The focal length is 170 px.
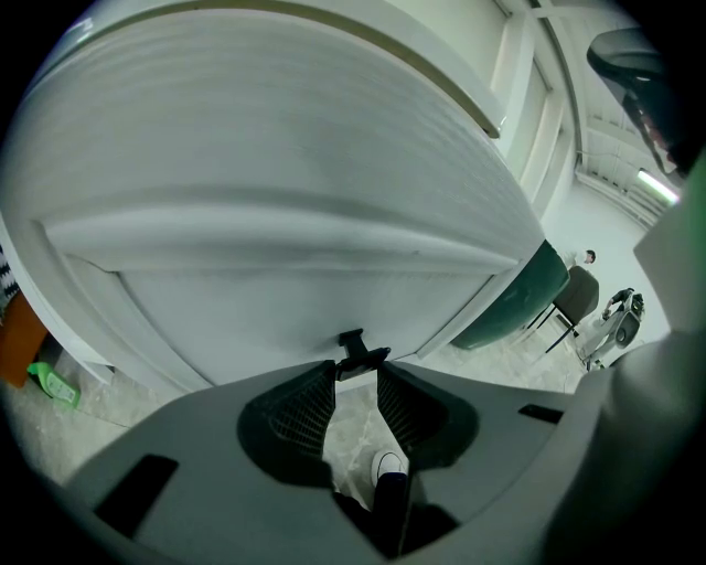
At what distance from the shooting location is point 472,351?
2.793 feet

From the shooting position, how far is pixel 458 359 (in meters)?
0.785

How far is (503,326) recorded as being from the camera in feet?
1.800

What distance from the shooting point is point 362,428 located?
0.408 meters

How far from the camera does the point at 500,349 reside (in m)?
0.940

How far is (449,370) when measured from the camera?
2.363 ft

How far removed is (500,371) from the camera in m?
0.800

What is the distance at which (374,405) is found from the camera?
462mm

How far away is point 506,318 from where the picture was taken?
1.678 feet
